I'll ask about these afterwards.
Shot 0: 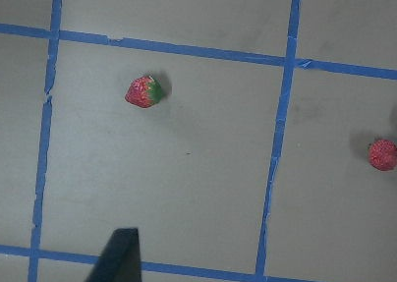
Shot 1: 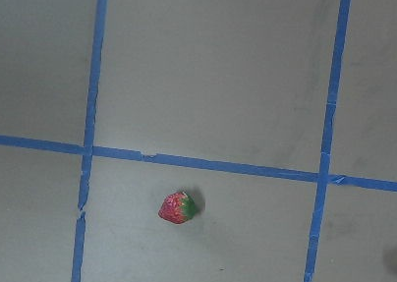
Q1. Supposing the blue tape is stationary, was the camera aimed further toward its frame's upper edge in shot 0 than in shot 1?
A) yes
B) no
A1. B

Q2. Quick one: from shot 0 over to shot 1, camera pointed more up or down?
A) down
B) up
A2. B

